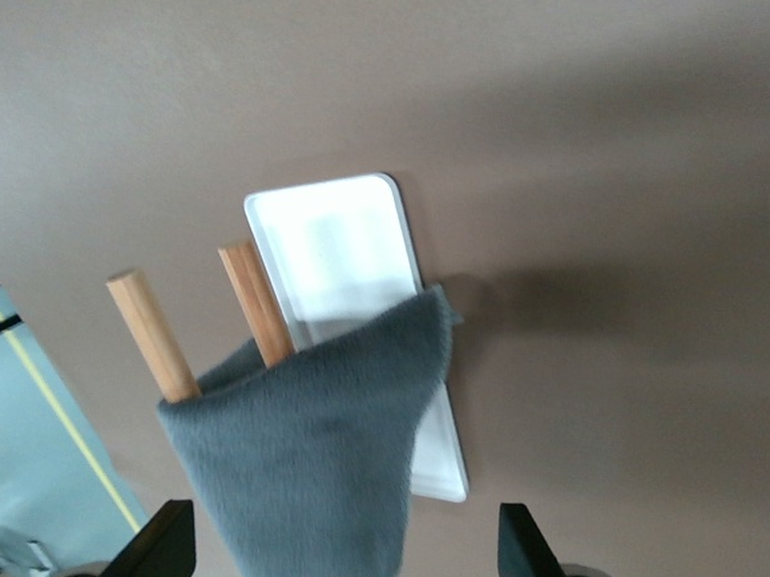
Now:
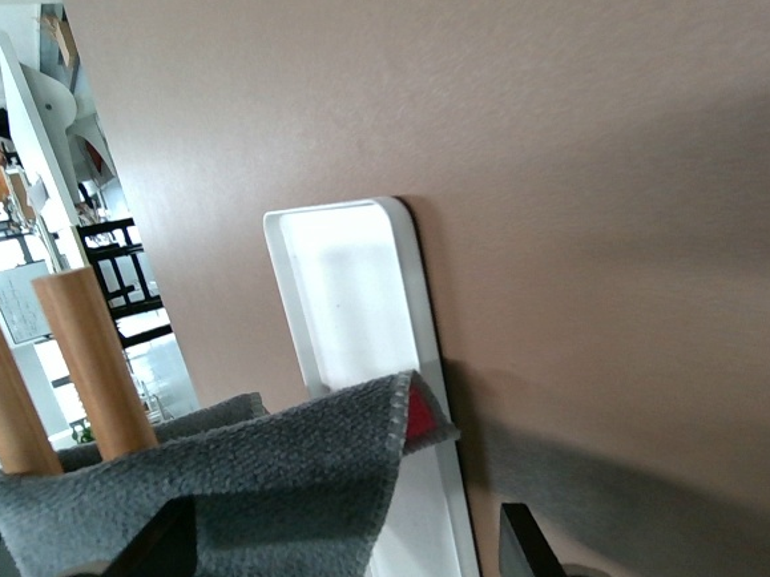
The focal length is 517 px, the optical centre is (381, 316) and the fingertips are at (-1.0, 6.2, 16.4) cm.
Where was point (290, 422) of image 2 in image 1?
[383, 323]
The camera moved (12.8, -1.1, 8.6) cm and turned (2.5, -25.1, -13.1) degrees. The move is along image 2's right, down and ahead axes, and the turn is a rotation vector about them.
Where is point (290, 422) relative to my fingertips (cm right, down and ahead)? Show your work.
Match in image 1: (383, 323)
Lens distortion: small
Corrected for the turn = (383, 323) rotated by (-2.5, 25.1, 13.1) degrees = (619, 376)
Parallax in x = 619 - 290 = 329 px
Pixels from centre = 619 - 381 = 238 px
Depth = (focal length * move right - pixels from centre * move ahead) / parallax = (517 * 12.8 - 238 * 8.6) / 329 = (6617.6 - 2046.8) / 329 = 4570.8 / 329 = 13.9 cm
Right of the camera = (x - centre x) * depth / focal length = (290 - 381) * 13.9 / 517 = -2.4 cm
Down from the camera = (y - centre y) * depth / focal length = (422 - 316) * 13.9 / 517 = 2.8 cm
Offset = (right, down, depth) - fingertips = (-2.4, 2.8, 13.9) - (-1.0, 6.2, 16.4) = (-1.4, -3.4, -2.5) cm
If I closed now, would that point be between the fingertips? no
